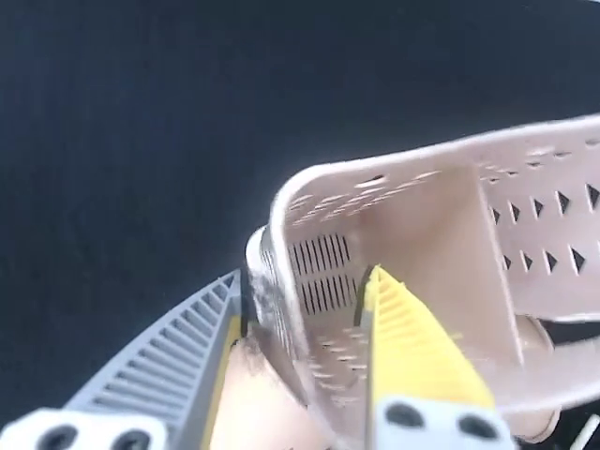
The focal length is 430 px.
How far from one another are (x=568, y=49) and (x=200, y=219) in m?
0.289

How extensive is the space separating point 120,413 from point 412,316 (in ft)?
0.228

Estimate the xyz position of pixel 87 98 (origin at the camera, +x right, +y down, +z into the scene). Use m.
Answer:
(-0.118, -0.071, 0.252)

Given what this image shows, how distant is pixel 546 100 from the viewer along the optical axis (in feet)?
0.988

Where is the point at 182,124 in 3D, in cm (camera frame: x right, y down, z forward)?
(-6.5, -5.8, 25.9)

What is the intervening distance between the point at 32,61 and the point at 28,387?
0.608ft

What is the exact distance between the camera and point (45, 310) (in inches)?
9.30

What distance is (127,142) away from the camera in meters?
0.253

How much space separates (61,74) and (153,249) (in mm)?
116

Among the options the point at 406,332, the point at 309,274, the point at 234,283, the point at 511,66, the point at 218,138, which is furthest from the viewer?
the point at 511,66

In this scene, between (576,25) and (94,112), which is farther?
(576,25)

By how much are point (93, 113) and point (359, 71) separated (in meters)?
0.168

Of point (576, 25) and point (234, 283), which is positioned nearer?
point (234, 283)

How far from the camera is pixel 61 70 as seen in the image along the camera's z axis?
25.2cm

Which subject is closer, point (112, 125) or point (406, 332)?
point (406, 332)

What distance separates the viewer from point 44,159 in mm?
244

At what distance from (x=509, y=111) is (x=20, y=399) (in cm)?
35.0

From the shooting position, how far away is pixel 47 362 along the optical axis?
234 mm

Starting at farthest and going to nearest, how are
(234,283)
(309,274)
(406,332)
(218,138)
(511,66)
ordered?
(511,66) > (218,138) > (309,274) > (234,283) > (406,332)

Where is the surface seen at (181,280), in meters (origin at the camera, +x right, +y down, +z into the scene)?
(-0.063, 0.036, 0.249)

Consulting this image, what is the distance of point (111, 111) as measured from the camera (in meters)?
0.253

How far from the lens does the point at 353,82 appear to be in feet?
0.921

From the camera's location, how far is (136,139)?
0.832ft
